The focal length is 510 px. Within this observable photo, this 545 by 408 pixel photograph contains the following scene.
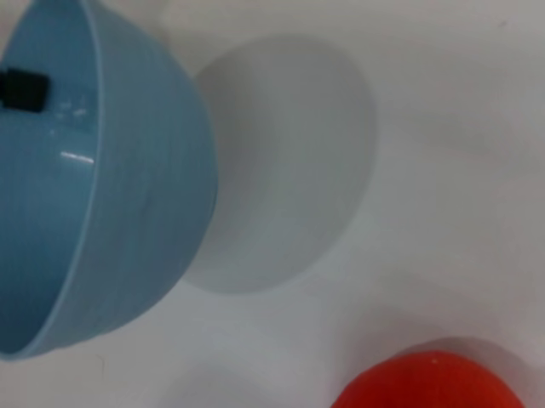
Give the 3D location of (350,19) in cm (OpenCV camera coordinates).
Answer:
(3.8, -9.7, 27.1)

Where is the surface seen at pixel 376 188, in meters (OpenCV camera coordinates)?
(0.046, -0.008, 0.243)

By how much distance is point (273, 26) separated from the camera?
29.4cm

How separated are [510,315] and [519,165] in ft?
0.203

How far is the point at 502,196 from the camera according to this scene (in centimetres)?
21.7

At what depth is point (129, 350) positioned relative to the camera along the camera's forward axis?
292 millimetres

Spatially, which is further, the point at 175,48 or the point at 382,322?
the point at 175,48

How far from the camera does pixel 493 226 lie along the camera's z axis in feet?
0.708

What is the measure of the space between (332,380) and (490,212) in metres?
0.101

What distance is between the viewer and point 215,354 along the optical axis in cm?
26.5

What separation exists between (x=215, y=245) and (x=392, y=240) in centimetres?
9.8

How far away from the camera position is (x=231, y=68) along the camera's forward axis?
0.302 meters

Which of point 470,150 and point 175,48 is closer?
point 470,150

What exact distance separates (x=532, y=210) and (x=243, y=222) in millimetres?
137

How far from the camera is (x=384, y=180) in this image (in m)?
0.242

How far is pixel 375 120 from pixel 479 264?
0.084m

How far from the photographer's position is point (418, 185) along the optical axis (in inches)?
9.22

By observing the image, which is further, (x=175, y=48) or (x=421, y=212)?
(x=175, y=48)

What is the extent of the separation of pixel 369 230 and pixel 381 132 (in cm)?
4.8

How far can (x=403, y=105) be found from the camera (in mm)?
246

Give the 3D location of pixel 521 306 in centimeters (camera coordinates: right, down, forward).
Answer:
(9.5, 4.0, 20.4)
